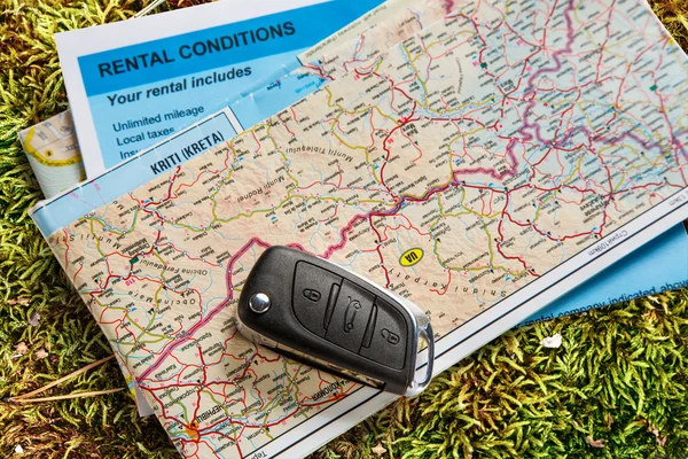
### please estimate depth for the key fob button at pixel 314,296
Answer in inches. Digits only.
13.9

### please estimate depth for the flip key fob
Answer in inches. Digits only.
14.0

### Which would measure longer end to end, the key fob button at pixel 314,296 or the flip key fob?
flip key fob

### 3 inches of clearance, enough for the flip key fob?
yes

### Would you mind estimating how wide the key fob button at pixel 314,296 is? Answer in inches. Digits only.
0.6

